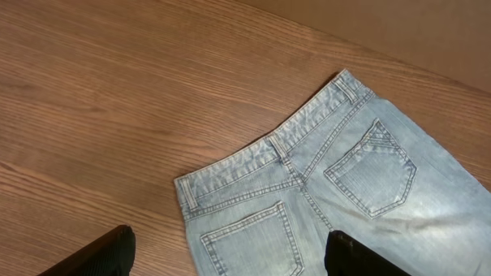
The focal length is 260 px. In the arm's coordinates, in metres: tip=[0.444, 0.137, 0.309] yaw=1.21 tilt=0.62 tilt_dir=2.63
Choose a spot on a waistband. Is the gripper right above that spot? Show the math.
Waistband: pixel (203, 182)
Spot straight below the gripper: (209, 199)
Error right in the image ≈ -0.010 m
Error up in the image ≈ 0.026 m
Image right, in the arm's axes = (cos(yaw), sin(yaw)) = (cos(1.21), sin(1.21)) = (0.353, 0.936)
Image up, in the arm's axes = (-sin(yaw), cos(yaw)) = (-0.936, 0.353)
Move = error right × image right + error up × image up = -0.010 × (0.353, 0.936) + 0.026 × (-0.936, 0.353) = (-0.028, 0.000) m
New position = tip + move = (0.444, 0.137) + (-0.028, 0.000) = (0.416, 0.137) m
Length of the move = √((-0.028)² + 0.000²) = 0.028 m
Lined up (within 0.02 m)? 0.028 ≥ 0.02, so no
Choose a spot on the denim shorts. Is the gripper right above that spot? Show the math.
Denim shorts: pixel (347, 171)
Spot straight below the gripper: (209, 199)
Error right in the image ≈ 0.225 m
Error up in the image ≈ 0.046 m
Image right, in the arm's axes = (cos(yaw), sin(yaw)) = (cos(1.21), sin(1.21)) = (0.353, 0.936)
Image up, in the arm's axes = (-sin(yaw), cos(yaw)) = (-0.936, 0.353)
Move = error right × image right + error up × image up = 0.225 × (0.353, 0.936) + 0.046 × (-0.936, 0.353) = (0.036, 0.227) m
New position = tip + move = (0.444, 0.137) + (0.036, 0.227) = (0.480, 0.364) m
Length of the move = √(0.036² + 0.227²) = 0.230 m
Lined up (within 0.02 m)? 0.230 ≥ 0.02, so no
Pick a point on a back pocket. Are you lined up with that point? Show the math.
Back pocket: pixel (372, 174)
Spot straight below the gripper: (209, 199)
Error right in the image ≈ 0.269 m
Error up in the image ≈ 0.044 m
Image right, in the arm's axes = (cos(yaw), sin(yaw)) = (cos(1.21), sin(1.21)) = (0.353, 0.936)
Image up, in the arm's axes = (-sin(yaw), cos(yaw)) = (-0.936, 0.353)
Move = error right × image right + error up × image up = 0.269 × (0.353, 0.936) + 0.044 × (-0.936, 0.353) = (0.054, 0.267) m
New position = tip + move = (0.444, 0.137) + (0.054, 0.267) = (0.498, 0.404) m
Length of the move = √(0.054² + 0.267²) = 0.272 m
Lined up (within 0.02 m)? 0.272 ≥ 0.02, so no
